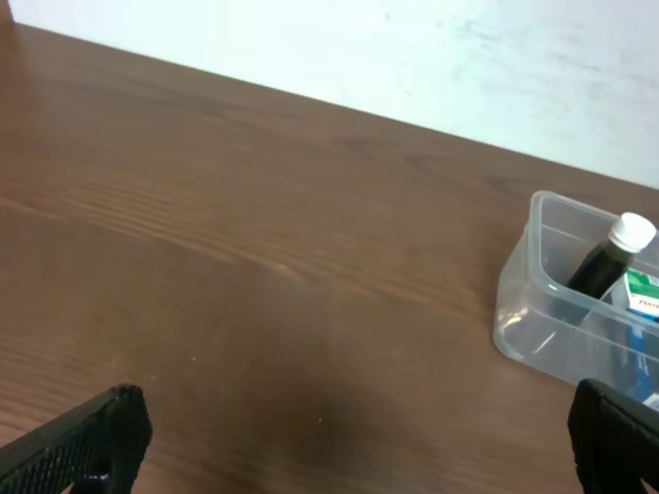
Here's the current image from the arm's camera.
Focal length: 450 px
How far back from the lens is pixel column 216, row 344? About 34.4 cm
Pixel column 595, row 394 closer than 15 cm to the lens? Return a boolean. True
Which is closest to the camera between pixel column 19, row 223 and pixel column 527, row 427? Pixel column 527, row 427
